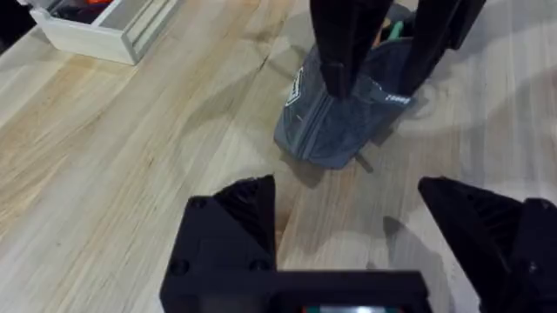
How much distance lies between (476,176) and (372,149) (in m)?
0.098

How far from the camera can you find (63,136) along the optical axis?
32.6 centimetres

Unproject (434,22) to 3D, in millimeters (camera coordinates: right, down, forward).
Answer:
(107, -93, 214)

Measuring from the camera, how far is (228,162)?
0.308 m

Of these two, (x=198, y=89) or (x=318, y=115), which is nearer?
(x=318, y=115)

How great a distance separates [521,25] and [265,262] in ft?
1.565

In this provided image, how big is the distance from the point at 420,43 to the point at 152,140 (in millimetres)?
256

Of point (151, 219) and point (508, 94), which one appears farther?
point (508, 94)

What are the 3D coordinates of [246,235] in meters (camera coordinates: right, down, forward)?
(-0.014, 0.036, 0.151)

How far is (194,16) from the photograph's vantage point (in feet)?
1.404

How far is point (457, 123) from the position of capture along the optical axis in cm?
32.9

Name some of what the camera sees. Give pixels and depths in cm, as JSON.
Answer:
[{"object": "bag", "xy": [343, 126], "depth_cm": 26.9}, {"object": "white tray", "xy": [96, 25], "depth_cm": 35.4}]

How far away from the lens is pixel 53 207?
0.286 meters

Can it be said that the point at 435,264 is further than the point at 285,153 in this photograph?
No

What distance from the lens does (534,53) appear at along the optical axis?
38.4cm

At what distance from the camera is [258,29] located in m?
0.412

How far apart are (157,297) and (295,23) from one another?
35.5cm

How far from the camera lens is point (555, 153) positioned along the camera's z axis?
1.016 ft
